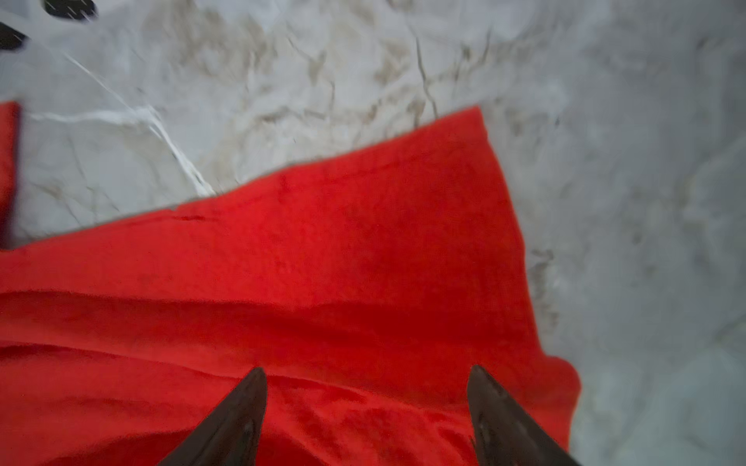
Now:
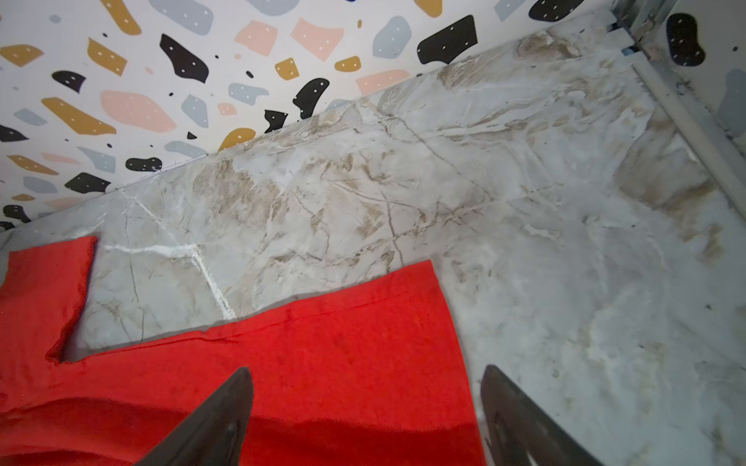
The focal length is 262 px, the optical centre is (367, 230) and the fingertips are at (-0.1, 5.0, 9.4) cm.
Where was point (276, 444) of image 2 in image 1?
[276, 330]
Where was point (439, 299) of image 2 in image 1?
[486, 157]
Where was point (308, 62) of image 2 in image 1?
out of view
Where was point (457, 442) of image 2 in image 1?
[505, 319]
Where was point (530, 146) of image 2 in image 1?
out of view
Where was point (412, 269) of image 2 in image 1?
[450, 123]
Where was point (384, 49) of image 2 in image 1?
out of view
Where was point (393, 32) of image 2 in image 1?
out of view
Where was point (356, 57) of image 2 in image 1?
out of view
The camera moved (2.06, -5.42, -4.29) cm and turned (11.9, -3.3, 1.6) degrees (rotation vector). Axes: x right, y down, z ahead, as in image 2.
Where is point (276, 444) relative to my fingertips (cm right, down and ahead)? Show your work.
Same point in image 1: (276, 330)
Lens distortion: small, but non-square pixels can throw off triangulation
Estimated depth ~ 18.1 cm
Right of the camera ~ -6.3 cm
Down from the camera ~ 13.9 cm
From the fingertips = (right, down, depth) - fingertips = (-6.3, 13.9, 18.1) - (-0.1, 5.0, 9.4) = (-6.2, 8.9, 8.7) cm
Between the fingers? no
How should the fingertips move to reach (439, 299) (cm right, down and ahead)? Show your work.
Same point in image 1: (486, 157)
Lens distortion: small, but non-square pixels can throw off triangulation
Estimated depth ~ 18.2 cm
Right of the camera ~ 5.0 cm
Down from the camera ~ 4.5 cm
From the fingertips = (right, down, depth) - fingertips = (5.0, 4.5, 18.2) - (-0.1, 5.0, 9.4) = (5.1, -0.5, 8.8) cm
Between the fingers? no
